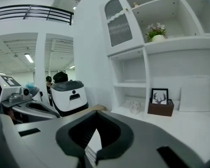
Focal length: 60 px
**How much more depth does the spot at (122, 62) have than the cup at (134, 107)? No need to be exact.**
Relative to the cup at (134, 107), the spot at (122, 62) is further back by 19 cm.

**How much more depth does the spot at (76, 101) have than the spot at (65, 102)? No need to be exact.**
Relative to the spot at (65, 102), the spot at (76, 101) is further back by 12 cm.

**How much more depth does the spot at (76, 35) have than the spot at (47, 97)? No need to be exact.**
Relative to the spot at (47, 97), the spot at (76, 35) is further back by 23 cm.

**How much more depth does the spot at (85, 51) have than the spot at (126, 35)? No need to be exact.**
Relative to the spot at (126, 35), the spot at (85, 51) is further back by 78 cm.

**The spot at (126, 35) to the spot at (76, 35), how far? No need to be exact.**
The spot at (126, 35) and the spot at (76, 35) are 165 cm apart.

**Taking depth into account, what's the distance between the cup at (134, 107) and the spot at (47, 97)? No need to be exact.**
Measured in 3D, the distance from the cup at (134, 107) to the spot at (47, 97) is 167 cm.

